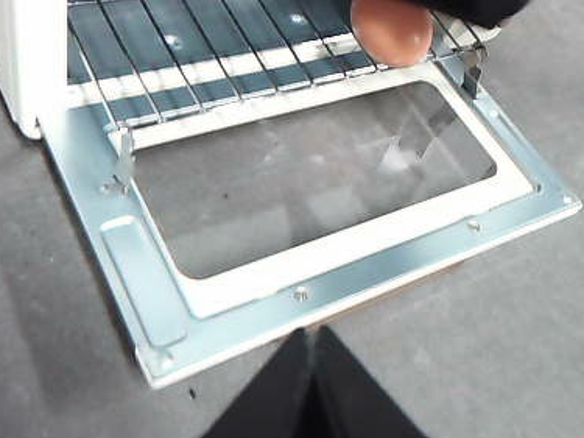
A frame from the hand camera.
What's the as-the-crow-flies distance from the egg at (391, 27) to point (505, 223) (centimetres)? approx 13.8 centimetres
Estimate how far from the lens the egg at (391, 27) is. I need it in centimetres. The egg at (391, 27) sits about 41.1 centimetres away.
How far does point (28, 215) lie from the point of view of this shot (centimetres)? The camera is 39.6 centimetres from point (28, 215).
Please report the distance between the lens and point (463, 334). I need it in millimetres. Roughly 424 millimetres.
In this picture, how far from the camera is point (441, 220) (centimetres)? Its depth is about 41.8 centimetres.
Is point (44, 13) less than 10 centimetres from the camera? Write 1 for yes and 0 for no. 0
